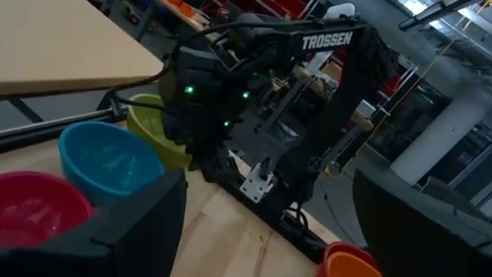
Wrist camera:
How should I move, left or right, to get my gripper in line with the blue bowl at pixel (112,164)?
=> left
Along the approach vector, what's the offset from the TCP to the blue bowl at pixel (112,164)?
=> 0.348m
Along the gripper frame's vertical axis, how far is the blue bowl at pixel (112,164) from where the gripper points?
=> down by 0.164m
